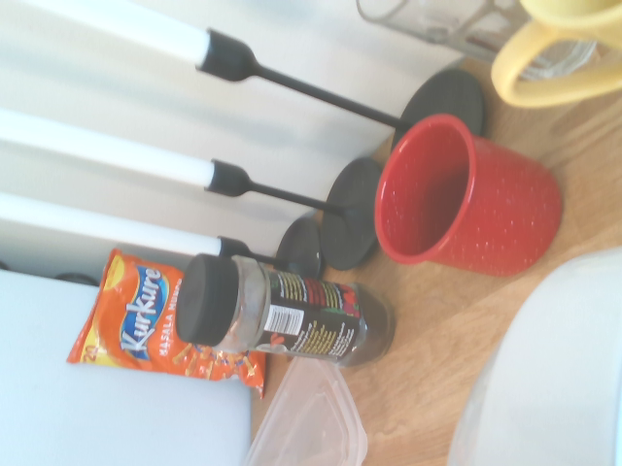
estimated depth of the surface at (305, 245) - 61.5 cm
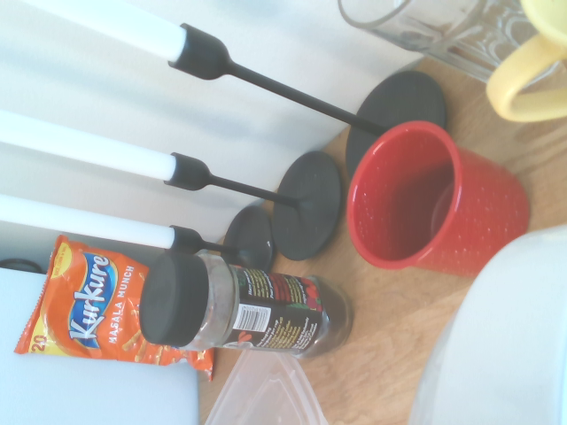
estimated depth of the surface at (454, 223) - 27.3 cm
